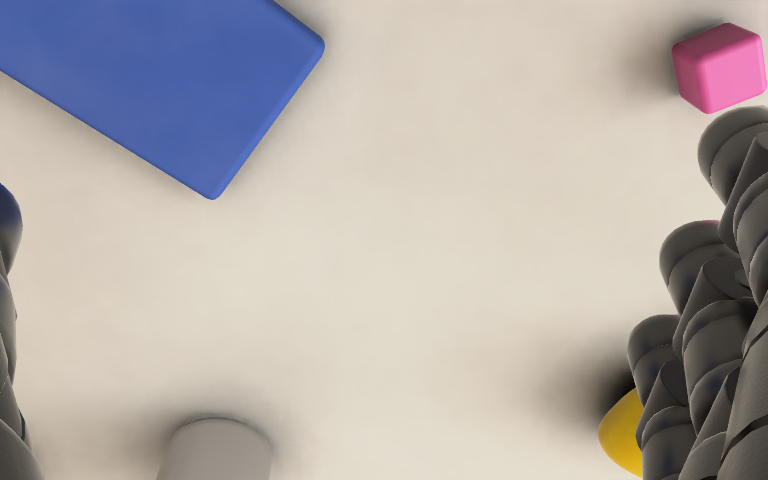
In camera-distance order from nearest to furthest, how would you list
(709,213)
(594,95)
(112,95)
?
(112,95)
(594,95)
(709,213)

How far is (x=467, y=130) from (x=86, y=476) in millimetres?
359

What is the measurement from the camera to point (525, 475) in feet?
1.515

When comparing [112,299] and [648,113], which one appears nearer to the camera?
[648,113]

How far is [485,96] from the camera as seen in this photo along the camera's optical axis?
0.317 meters

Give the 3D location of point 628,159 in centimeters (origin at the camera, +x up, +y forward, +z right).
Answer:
(4.3, 33.7, 13.0)

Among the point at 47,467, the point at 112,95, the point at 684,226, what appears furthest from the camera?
the point at 47,467

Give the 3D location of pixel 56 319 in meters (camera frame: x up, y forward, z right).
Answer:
(-0.047, 0.378, -0.196)

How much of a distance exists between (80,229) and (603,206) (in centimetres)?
28.9

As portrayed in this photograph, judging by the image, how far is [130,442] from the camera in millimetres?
432

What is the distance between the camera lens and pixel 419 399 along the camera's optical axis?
420 mm

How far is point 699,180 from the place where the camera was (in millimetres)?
344

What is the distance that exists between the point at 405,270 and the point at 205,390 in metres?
0.157

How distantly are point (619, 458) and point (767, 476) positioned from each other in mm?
364

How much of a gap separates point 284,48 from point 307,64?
0.012 m

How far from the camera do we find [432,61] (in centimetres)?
30.7

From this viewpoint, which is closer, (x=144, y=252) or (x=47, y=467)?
(x=144, y=252)

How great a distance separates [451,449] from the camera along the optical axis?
17.53 inches

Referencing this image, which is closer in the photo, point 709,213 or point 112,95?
point 112,95

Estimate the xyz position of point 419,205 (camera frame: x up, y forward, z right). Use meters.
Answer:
(0.019, 0.347, 0.019)

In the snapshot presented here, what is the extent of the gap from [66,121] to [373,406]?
0.825 feet

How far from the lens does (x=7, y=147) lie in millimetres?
322

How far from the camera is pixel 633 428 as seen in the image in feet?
1.201
